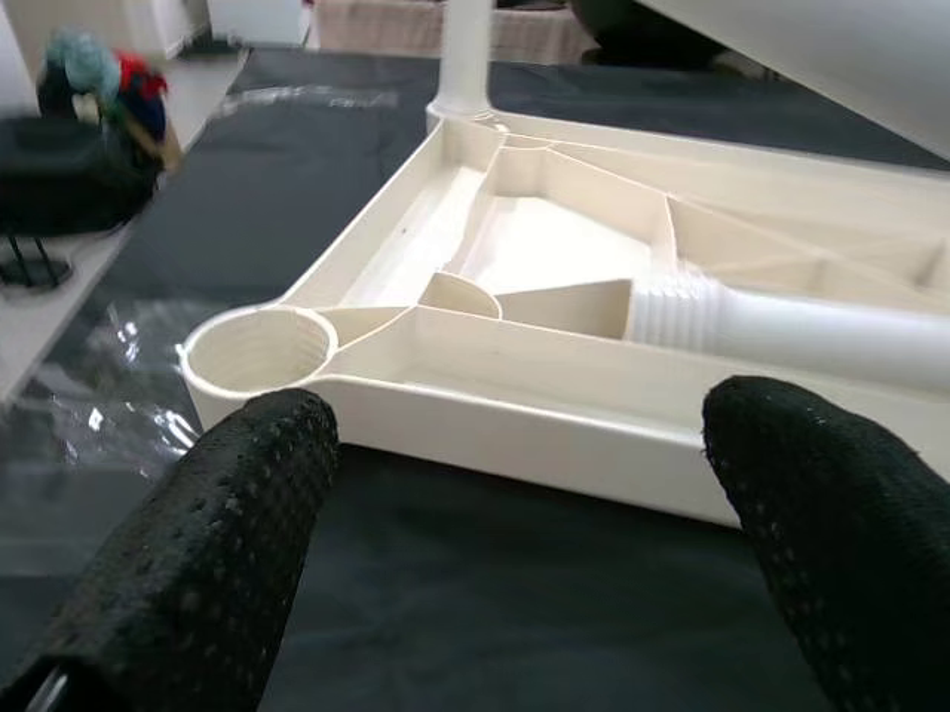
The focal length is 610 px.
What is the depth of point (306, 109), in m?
0.56
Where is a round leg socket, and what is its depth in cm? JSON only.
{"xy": [260, 349], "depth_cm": 21.0}
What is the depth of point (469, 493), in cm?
19.9
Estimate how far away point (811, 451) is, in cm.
7.4
